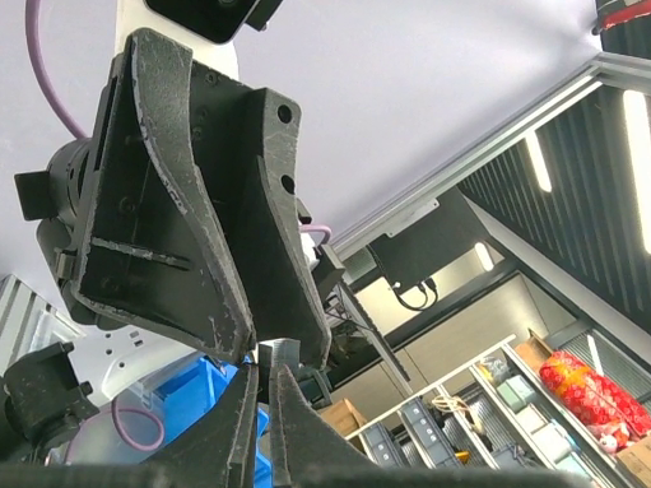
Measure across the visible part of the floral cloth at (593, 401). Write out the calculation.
Actual size ≈ 32.6 cm
Endpoints: (578, 417), (613, 382)
Size in the image = √((613 − 578)² + (417 − 382)²) = 49 px
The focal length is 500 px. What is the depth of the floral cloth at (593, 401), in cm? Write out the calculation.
Distance from the camera = focal length × actual size ÷ size in the image = 500 × 32.6 ÷ 49 = 332.7 cm
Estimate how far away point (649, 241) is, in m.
2.863
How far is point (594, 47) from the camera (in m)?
0.776
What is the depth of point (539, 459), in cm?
319.6
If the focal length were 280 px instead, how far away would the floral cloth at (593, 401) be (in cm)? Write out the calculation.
Distance from the camera = focal length × actual size ÷ size in the image = 280 × 32.6 ÷ 49 = 186.3 cm
